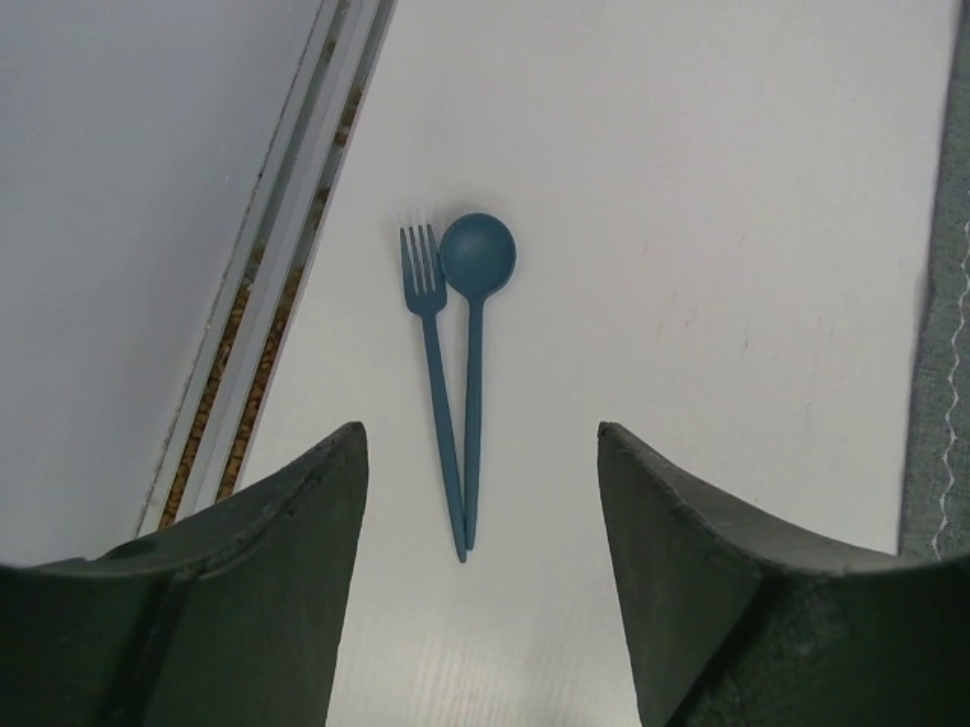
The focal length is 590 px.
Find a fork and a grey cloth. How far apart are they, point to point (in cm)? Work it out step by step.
Fork: at (426, 291), depth ≈ 32.5 cm
Grey cloth: at (934, 523), depth ≈ 31.3 cm
Difference in the image plane ≈ 30.1 cm
Depth difference = 32.5 − 31.3 = 1.2 cm
Distance = √(difference in the image plane² + depth difference²) = √(30.1² + 1.2²) = 30.1 cm
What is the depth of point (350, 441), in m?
0.13
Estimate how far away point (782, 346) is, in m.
0.33
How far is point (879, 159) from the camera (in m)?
0.35
